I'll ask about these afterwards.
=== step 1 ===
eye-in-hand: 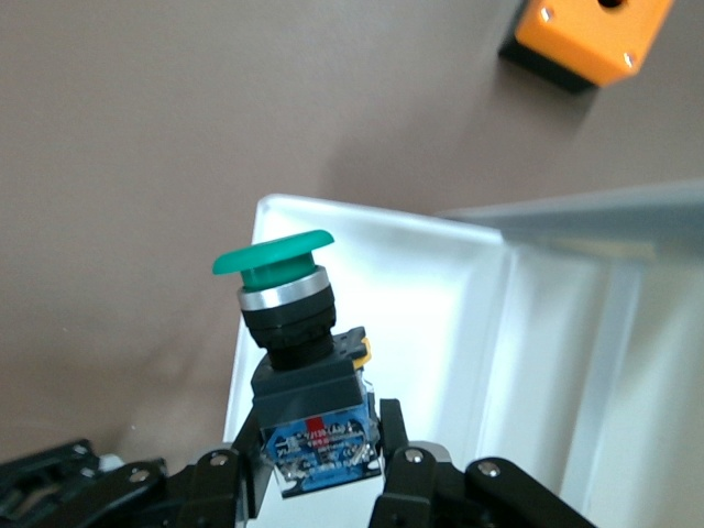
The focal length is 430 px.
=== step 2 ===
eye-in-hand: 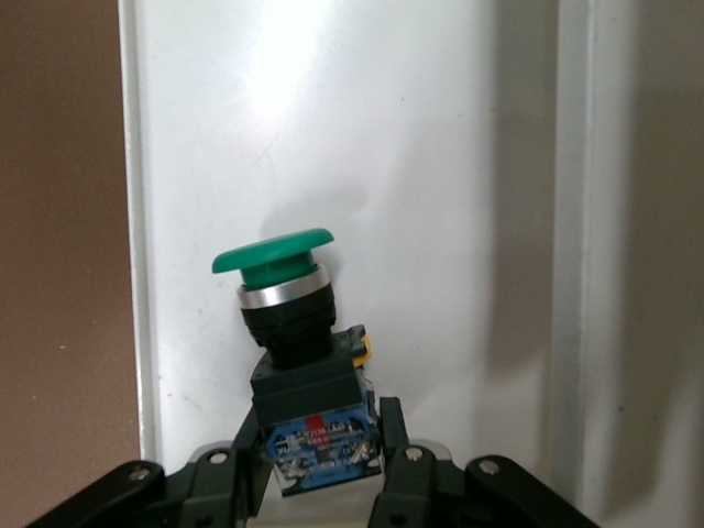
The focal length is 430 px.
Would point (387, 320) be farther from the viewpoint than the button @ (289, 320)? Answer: Yes.
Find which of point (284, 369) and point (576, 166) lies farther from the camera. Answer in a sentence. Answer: Looking at point (284, 369) and point (576, 166), the one further back is point (576, 166).
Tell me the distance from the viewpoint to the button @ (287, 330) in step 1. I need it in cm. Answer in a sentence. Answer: The image puts the button @ (287, 330) in step 1 at a depth of 12.4 cm.
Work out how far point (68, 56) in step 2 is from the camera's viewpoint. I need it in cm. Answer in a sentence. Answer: Along the camera's viewing axis, point (68, 56) in step 2 is 23.1 cm out.
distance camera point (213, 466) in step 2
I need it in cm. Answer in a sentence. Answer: The distance from the camera to point (213, 466) in step 2 is 11.3 cm.
